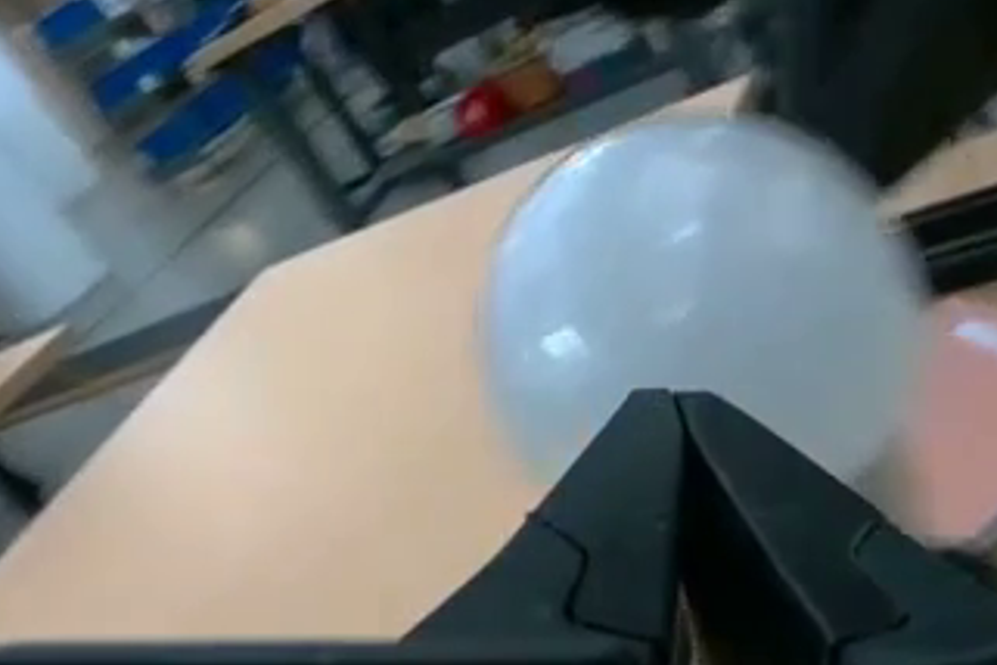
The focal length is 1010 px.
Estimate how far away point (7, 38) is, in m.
4.89
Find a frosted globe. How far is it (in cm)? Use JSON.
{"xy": [706, 268], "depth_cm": 12.5}
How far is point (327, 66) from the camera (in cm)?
334.6
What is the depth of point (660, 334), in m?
0.12
